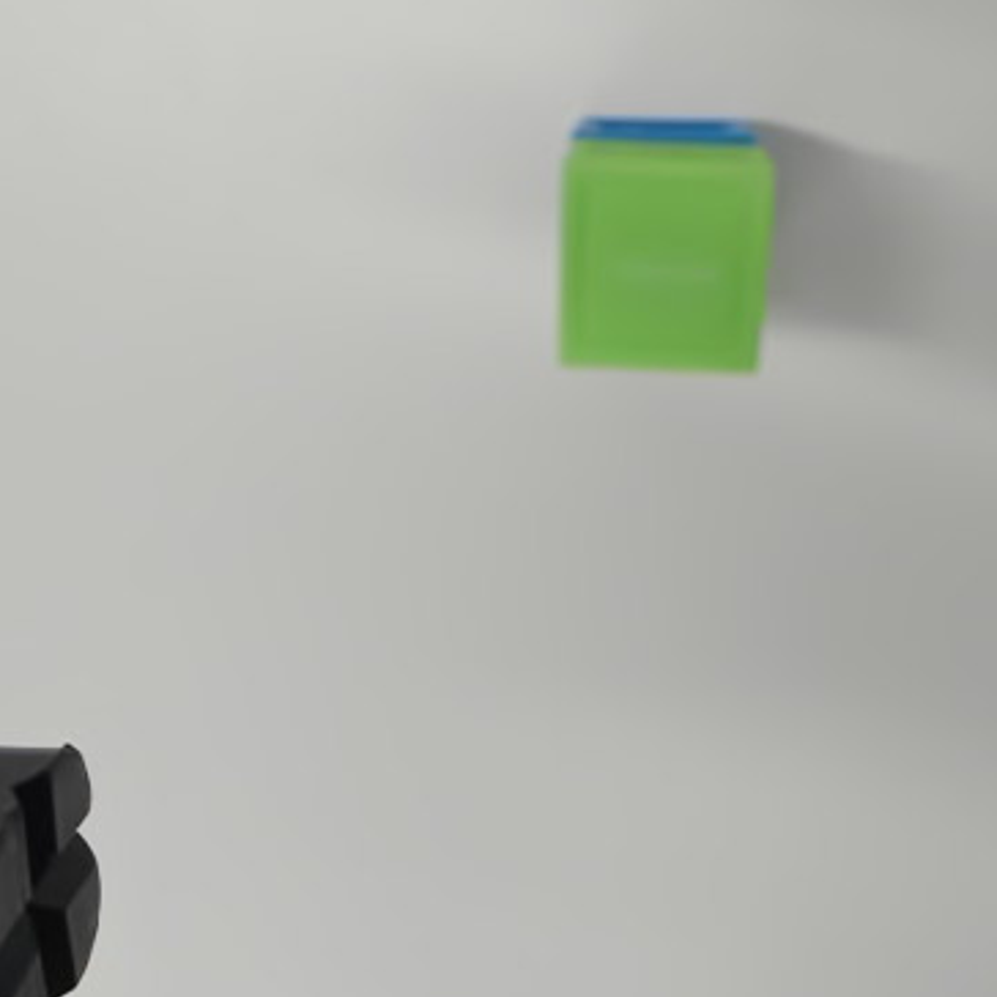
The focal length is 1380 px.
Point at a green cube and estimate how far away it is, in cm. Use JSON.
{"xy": [664, 195], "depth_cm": 35.4}
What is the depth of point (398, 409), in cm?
48.0
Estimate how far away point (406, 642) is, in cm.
50.5
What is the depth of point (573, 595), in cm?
50.0
